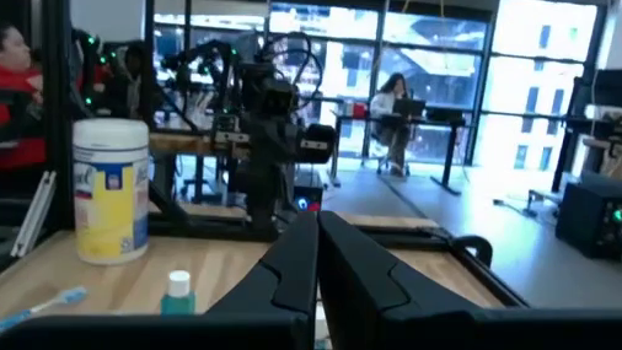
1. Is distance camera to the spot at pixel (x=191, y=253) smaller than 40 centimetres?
no
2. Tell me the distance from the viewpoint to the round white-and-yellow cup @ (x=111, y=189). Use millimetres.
It's roughly 557 millimetres from the lens.
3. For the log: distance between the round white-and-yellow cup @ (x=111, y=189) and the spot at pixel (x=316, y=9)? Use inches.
About 172.8 inches, straight-line.
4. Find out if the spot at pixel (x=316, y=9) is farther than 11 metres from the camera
no
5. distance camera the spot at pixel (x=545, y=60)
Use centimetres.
Approximately 492.9 centimetres.
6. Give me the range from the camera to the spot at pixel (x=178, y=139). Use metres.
About 1.665 metres from the camera.
